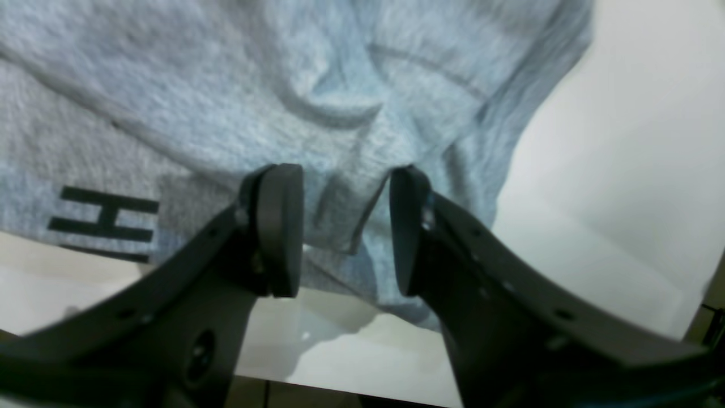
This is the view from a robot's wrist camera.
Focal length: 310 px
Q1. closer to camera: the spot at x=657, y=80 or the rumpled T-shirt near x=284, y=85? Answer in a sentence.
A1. Between the spot at x=657, y=80 and the rumpled T-shirt near x=284, y=85, the one closer to the camera is the rumpled T-shirt near x=284, y=85.

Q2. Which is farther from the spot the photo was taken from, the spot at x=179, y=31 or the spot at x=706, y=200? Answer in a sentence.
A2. Between the spot at x=179, y=31 and the spot at x=706, y=200, the greater distance from the camera belongs to the spot at x=706, y=200.

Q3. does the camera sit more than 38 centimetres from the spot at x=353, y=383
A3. No.

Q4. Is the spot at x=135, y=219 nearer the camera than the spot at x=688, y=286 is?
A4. Yes.

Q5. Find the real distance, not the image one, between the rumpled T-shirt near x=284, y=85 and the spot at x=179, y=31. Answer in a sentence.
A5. The Euclidean distance from the rumpled T-shirt near x=284, y=85 to the spot at x=179, y=31 measures 4.0 centimetres.

